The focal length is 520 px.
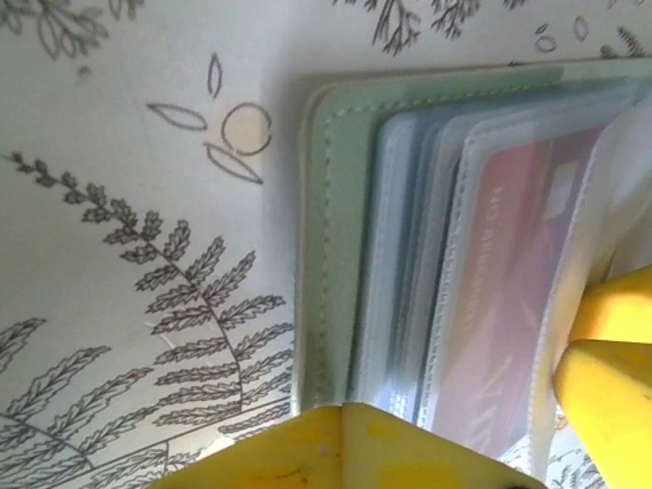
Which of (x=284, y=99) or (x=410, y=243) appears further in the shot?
(x=410, y=243)

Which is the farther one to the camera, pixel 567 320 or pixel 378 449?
pixel 567 320

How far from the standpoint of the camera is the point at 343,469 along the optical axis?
0.226 feet

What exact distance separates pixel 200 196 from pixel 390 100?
1.30 inches

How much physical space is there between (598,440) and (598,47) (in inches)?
3.23

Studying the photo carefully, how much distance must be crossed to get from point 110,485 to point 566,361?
96 mm

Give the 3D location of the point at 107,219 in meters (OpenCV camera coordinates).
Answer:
(-0.028, -0.003, 0.066)

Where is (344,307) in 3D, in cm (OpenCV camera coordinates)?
(0.3, 1.1, 9.4)

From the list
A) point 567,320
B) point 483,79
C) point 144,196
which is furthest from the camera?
point 567,320

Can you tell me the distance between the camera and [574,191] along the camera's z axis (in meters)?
0.117

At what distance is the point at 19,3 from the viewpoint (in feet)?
0.171

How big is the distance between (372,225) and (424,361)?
1.48 inches

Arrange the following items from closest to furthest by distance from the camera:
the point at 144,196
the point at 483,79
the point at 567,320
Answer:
the point at 144,196
the point at 483,79
the point at 567,320

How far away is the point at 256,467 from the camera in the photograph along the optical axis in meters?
0.071

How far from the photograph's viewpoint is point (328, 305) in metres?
0.091

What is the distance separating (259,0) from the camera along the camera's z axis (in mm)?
65

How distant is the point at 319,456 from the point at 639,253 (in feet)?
0.417

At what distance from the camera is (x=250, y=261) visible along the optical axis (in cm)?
8.0

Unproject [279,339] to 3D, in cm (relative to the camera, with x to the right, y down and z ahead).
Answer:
(-0.8, 1.6, 9.0)

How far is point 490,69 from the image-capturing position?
0.091 metres

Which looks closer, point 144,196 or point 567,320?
point 144,196

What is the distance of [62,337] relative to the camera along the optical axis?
0.069 m

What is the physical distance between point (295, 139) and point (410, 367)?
5.7 cm
